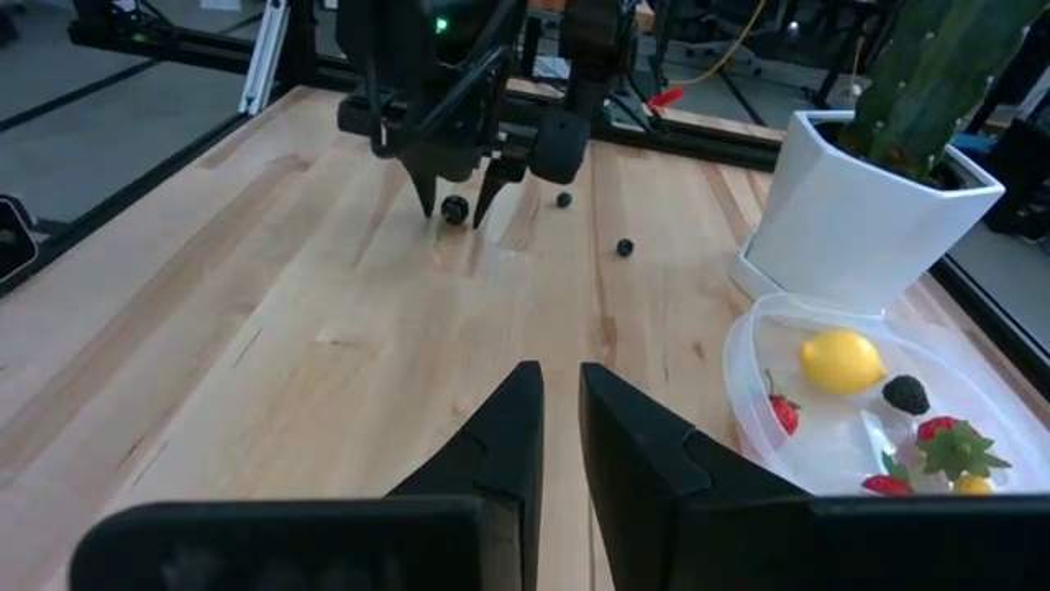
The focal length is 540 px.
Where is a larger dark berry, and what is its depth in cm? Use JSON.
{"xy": [903, 391], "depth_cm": 35.8}
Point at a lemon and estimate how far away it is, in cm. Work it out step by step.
Location: (844, 370)
Edges: (808, 378), (874, 345)
Apparent size = sqrt((874 - 808)**2 + (378 - 345)**2) = 74 px
Real size ~ 5.0 cm
Depth = focal length * real size / apparent size = 540 * 5.0 / 74 = 36.5 cm
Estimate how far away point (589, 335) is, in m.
0.38
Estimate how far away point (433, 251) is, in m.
0.43
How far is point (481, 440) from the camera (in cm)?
7.2
